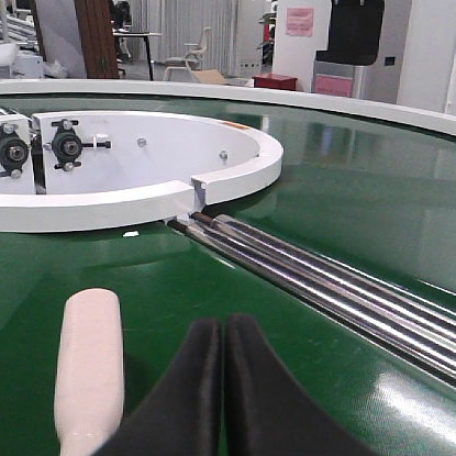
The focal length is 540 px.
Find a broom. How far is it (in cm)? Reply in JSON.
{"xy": [89, 376], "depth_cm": 30.2}
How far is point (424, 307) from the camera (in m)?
0.510
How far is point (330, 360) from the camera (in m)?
0.421
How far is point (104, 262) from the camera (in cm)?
56.9
